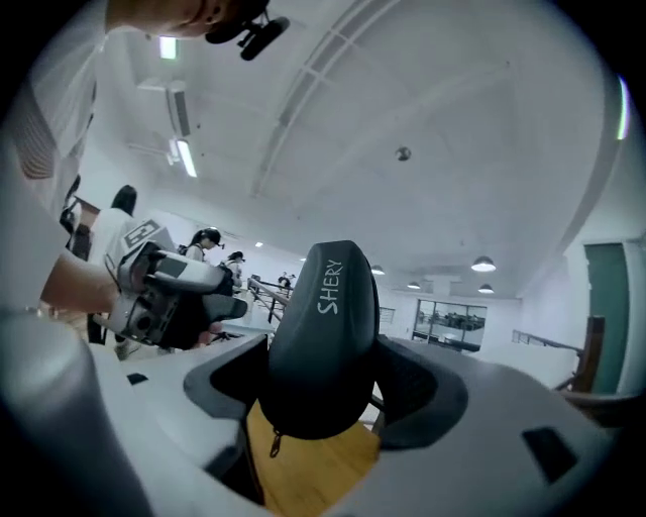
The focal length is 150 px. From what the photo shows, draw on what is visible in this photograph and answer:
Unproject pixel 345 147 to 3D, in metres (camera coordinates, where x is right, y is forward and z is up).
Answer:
(0.413, 2.298, 1.971)

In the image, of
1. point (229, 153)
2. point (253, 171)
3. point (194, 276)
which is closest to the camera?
point (194, 276)

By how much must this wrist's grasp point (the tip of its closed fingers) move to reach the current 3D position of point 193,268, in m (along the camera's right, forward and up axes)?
(-0.117, 0.015, 0.046)

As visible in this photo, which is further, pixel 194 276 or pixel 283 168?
pixel 283 168

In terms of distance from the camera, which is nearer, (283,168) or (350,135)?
(350,135)

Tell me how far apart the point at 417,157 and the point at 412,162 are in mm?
134

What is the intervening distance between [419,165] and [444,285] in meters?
4.905

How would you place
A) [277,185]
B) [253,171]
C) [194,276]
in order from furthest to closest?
[277,185]
[253,171]
[194,276]

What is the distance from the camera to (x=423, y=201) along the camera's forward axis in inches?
114.37

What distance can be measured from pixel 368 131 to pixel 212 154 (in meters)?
3.359

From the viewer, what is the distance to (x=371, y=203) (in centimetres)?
360.1

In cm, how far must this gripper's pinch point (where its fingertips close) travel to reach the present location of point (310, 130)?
296.2

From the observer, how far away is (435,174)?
2.162 meters

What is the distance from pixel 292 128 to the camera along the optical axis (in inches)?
81.51

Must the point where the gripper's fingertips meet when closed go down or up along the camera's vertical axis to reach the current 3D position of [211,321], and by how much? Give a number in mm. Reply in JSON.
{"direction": "down", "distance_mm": 23}

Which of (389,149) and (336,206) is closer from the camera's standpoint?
(389,149)

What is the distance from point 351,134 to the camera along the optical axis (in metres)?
2.012

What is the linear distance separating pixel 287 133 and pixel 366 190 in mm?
2033

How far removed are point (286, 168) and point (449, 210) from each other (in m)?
3.818

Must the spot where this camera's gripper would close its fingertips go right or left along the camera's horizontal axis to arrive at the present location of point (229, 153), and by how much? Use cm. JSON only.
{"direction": "left", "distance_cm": 199.6}

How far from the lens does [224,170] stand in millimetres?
3159

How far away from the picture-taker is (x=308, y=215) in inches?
183.27

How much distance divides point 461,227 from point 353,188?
116.45 inches

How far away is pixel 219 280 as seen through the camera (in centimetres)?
12.6

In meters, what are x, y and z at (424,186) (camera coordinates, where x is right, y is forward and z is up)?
(2.033, 2.525, 1.479)

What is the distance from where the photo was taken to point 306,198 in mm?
3995

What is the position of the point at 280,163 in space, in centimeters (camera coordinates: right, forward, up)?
(-90.8, 292.2, 211.9)
